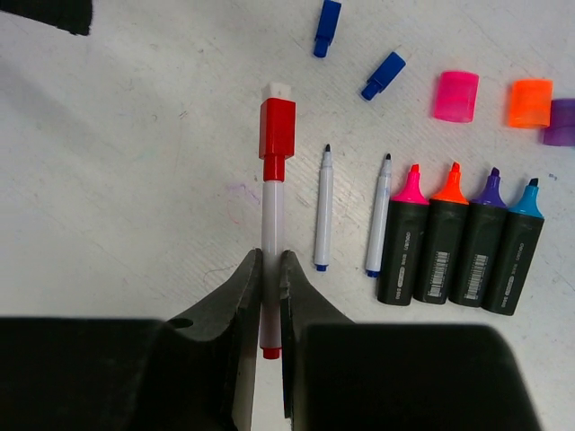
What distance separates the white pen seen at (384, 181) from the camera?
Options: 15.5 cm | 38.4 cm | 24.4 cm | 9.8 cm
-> 24.4 cm
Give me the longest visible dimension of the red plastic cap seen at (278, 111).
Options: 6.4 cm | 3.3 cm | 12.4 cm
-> 3.3 cm
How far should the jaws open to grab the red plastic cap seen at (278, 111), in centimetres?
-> 1.4 cm
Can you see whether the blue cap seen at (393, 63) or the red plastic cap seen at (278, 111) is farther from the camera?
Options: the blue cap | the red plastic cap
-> the blue cap
